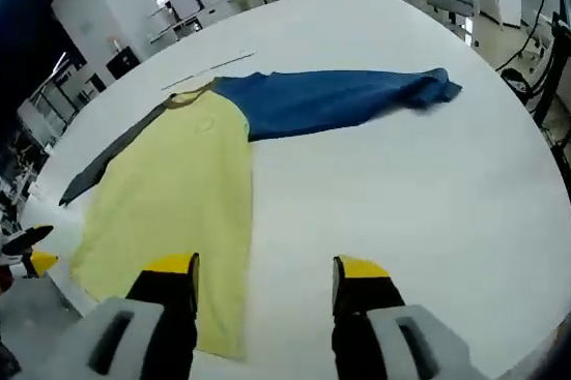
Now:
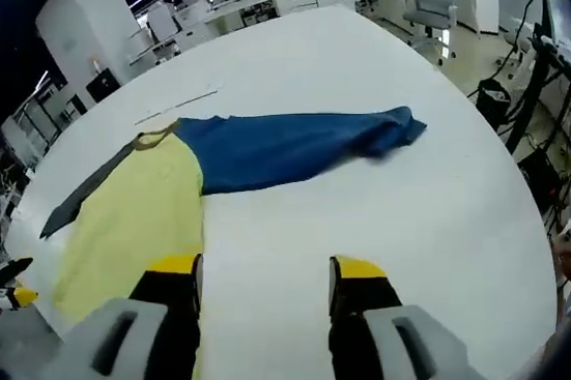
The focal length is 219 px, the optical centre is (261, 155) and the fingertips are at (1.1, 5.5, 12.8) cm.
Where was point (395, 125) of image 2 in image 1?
[435, 81]
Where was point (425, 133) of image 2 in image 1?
[461, 93]
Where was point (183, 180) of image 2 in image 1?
[226, 132]
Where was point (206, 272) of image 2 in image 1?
[256, 227]
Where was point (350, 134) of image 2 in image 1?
[393, 86]
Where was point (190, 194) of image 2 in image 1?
[235, 142]
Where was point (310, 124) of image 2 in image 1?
[351, 79]
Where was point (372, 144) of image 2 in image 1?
[415, 96]
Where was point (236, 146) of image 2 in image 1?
[280, 98]
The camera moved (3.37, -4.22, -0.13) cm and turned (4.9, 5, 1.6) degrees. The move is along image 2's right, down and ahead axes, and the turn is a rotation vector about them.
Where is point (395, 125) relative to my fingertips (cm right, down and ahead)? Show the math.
Same point in image 1: (435, 81)
Lens distortion: too large to triangulate
Estimated depth ≈ 21.9 cm
Right of the camera ≈ 15.5 cm
Down from the camera ≈ -3.4 cm
From the fingertips = (right, down, depth) - fingertips = (15.5, -3.4, 21.9) - (1.1, 5.5, 12.8) = (14.4, -8.9, 9.1) cm
If I closed now, would that point be between the fingertips? no
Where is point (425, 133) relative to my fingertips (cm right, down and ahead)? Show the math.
Same point in image 1: (461, 93)
Lens distortion: too large to triangulate
Estimated depth ≈ 21.9 cm
Right of the camera ≈ 20.6 cm
Down from the camera ≈ -2.8 cm
From the fingertips = (right, down, depth) - fingertips = (20.6, -2.8, 21.9) - (1.1, 5.5, 12.8) = (19.5, -8.3, 9.1) cm
If I closed now, would that point be between the fingertips? no
